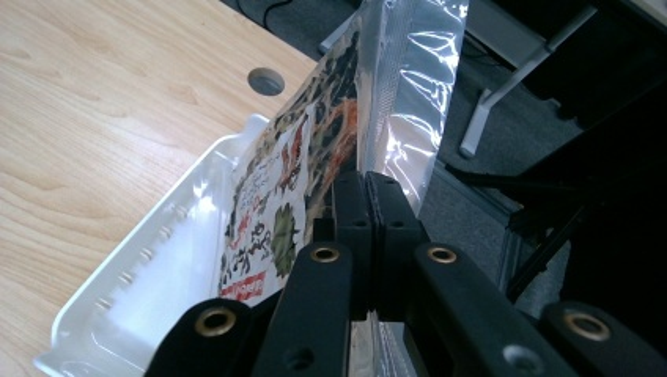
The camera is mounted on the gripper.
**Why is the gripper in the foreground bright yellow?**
The gripper isn't yellow; it is black with brass-coloured rings.

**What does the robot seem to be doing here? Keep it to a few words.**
Handling a packaged item with a gripper

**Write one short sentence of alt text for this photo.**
A black gripper holds a clear plastic package with a printed label over a white tray on a wooden-looking table.

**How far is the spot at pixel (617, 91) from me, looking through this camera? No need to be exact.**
1649 millimeters

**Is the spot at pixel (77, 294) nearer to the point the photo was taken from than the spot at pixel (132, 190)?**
Yep

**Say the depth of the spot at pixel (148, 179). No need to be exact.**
349 millimeters

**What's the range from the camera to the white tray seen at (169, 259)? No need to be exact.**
319 millimeters

